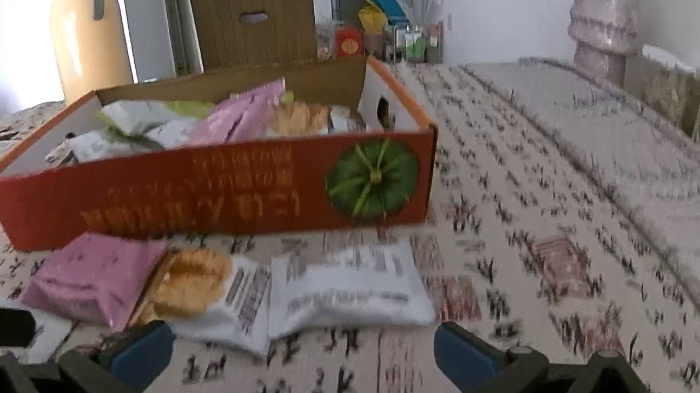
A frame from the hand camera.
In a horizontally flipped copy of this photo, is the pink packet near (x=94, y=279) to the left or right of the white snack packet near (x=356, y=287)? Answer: right
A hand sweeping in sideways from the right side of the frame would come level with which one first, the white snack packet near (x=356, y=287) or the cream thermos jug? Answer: the white snack packet
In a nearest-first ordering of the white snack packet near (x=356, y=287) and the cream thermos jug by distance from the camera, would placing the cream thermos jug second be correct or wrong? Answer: correct
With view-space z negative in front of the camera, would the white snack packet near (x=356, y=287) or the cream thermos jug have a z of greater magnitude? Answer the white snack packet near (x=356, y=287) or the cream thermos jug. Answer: the cream thermos jug
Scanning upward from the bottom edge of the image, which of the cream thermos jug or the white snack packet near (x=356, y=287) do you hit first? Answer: the white snack packet
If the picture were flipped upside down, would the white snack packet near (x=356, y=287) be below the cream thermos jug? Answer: no
